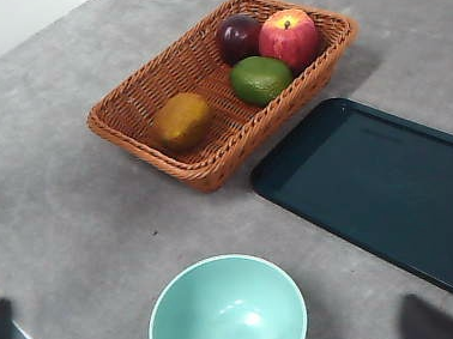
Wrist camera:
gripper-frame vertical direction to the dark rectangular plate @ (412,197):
down
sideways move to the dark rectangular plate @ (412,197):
19.4 cm to the right
